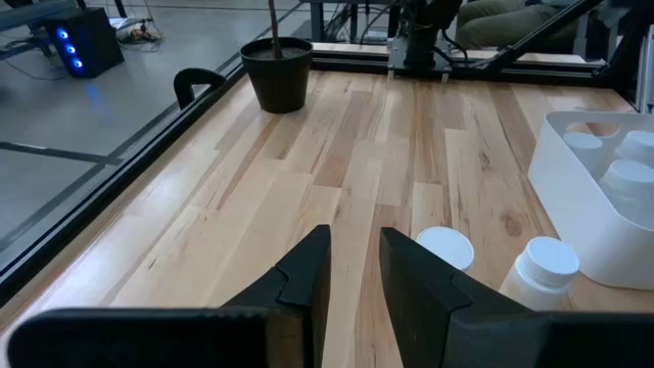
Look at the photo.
camera to point column 409, row 141 distance pls
Use millimetres. Tell me briefly.
The distance between the lens and point column 409, row 141 is 497 millimetres.
camera to point column 452, row 329 distance pls
Use millimetres. Tell me briefly.
The distance between the lens and point column 452, row 329 is 55 millimetres.
camera to point column 429, row 203 distance pls
Use millimetres. Tell me briefly.
The distance between the lens and point column 429, row 203 is 392 millimetres.
camera to point column 246, row 192 distance pls
Use millimetres. Tell me briefly.
The distance between the lens and point column 246, row 192 is 415 millimetres.
